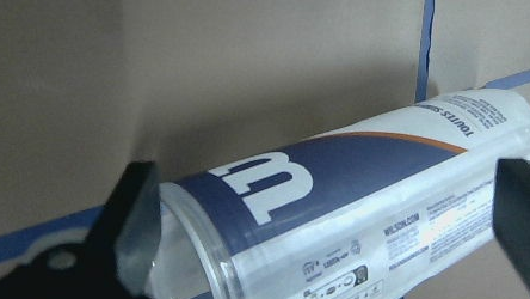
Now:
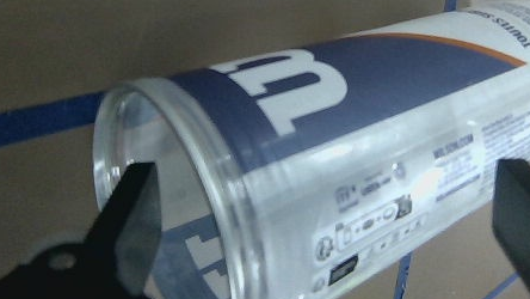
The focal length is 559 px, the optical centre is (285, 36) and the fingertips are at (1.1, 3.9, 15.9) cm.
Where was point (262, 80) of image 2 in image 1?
[247, 181]
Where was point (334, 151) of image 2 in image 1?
[301, 234]
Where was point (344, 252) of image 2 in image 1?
out of view
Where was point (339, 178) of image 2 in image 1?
[305, 255]
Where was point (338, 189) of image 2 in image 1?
[305, 264]
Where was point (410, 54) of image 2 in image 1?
[366, 149]
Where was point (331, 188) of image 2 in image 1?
[299, 263]
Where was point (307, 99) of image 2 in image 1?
[281, 194]
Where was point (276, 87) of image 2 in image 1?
[257, 186]
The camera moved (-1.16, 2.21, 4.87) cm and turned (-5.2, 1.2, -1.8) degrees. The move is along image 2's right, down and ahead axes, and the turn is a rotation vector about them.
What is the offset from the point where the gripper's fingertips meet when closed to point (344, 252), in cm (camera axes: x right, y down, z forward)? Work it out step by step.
In image 1: out of view, so can't triangulate
Depth by eye ≈ 14.2 cm
Right of the camera = (x − centre x) × depth / focal length = (344 − 285) × 14.2 / 559 = 1.5 cm
Down from the camera = (y − centre y) × depth / focal length = (252 − 36) × 14.2 / 559 = 5.5 cm
From the fingertips = (right, down, depth) − fingertips = (1.5, 5.5, 14.2) − (1.1, 3.9, 15.9) = (0.4, 1.6, -1.7) cm
Between the fingers? maybe
